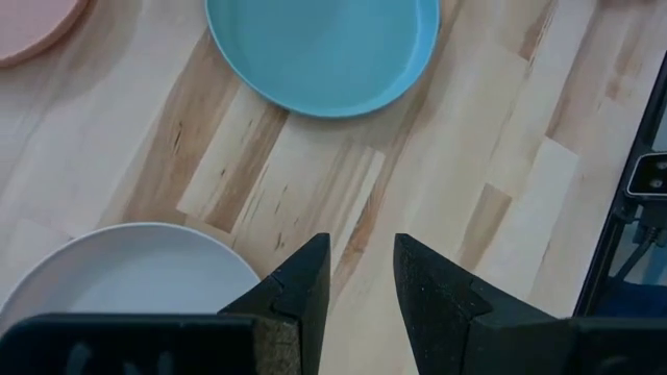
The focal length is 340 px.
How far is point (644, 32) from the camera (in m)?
0.350
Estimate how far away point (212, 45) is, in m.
0.266
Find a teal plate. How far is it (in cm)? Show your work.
Pixel: (329, 55)
Edges: (226, 58), (428, 58)
Size in pixels = 428 - 226 = 202 px
True size ≈ 16.3 cm
Distance from the camera = focal length × true size / size in pixels = 340 × 16.3 / 202 = 27.4 cm
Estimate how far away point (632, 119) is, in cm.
34.1
